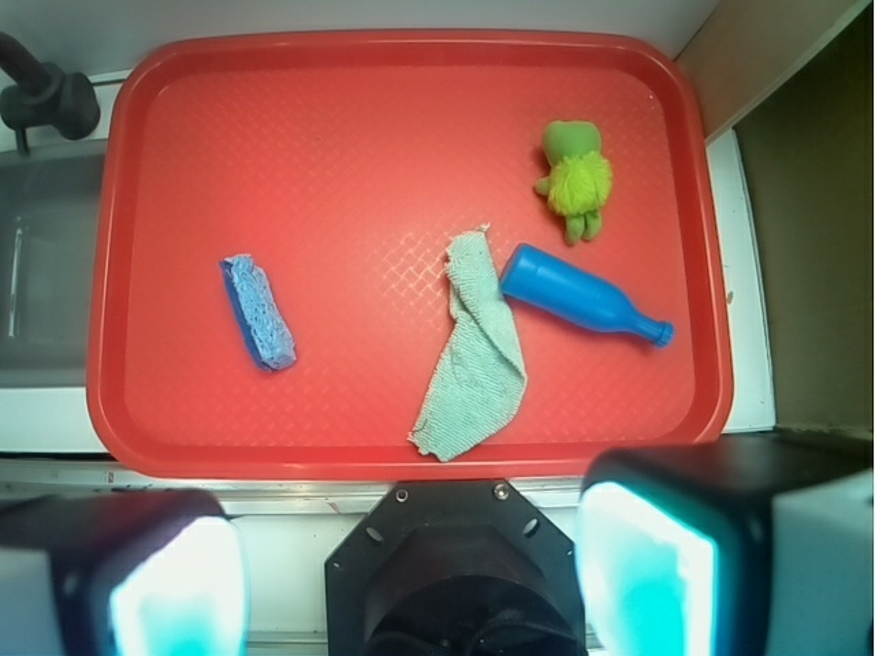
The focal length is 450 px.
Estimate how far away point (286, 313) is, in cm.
28.9
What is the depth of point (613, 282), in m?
0.29
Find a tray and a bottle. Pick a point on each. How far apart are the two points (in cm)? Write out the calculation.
Tray: pixel (410, 81), depth ≈ 30.7 cm
Bottle: pixel (581, 294), depth ≈ 26.6 cm
Gap in the image plane ≈ 18.3 cm
Depth gap = 30.7 − 26.6 = 4.1 cm
Straight-line distance = √(gap in the image plane² + depth gap²) = √(18.3² + 4.1²) = 18.8 cm
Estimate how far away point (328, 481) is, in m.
0.28
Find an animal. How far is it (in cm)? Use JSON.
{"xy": [576, 181], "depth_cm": 27.4}
